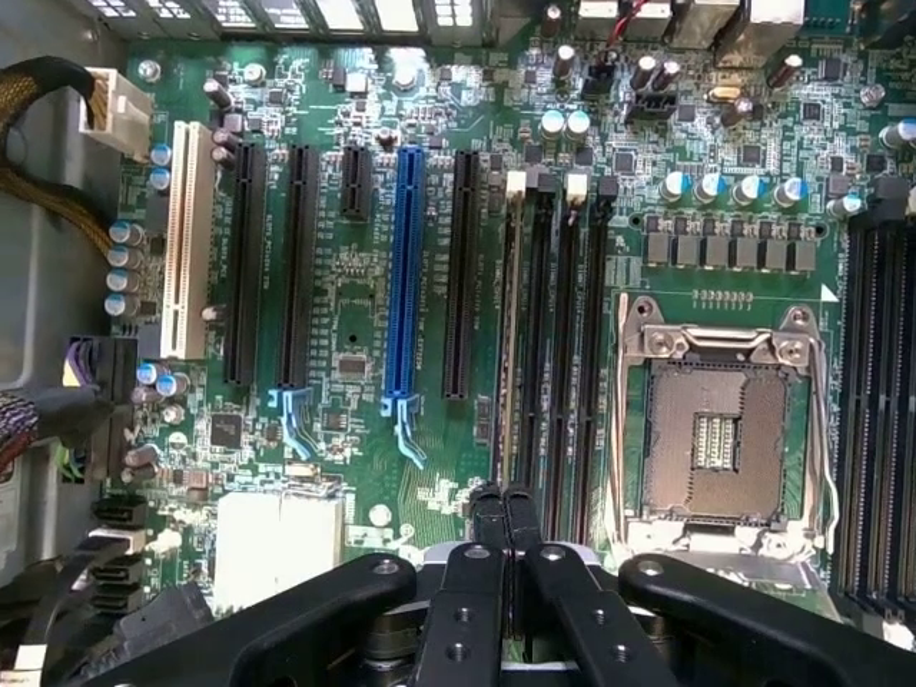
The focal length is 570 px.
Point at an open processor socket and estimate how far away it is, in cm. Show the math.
Pixel: (716, 430)
Endpoints: (721, 551), (731, 328)
Size in the image = √((731 − 721)² + (551 − 328)²) = 223 px
True size ≈ 8.0 cm
Distance = focal length × true size / size in the image = 570 × 8.0 / 223 = 20.4 cm
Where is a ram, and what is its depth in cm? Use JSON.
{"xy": [507, 329], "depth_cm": 19.9}
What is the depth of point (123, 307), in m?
0.21
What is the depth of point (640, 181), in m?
0.21
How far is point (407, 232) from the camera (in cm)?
20.4
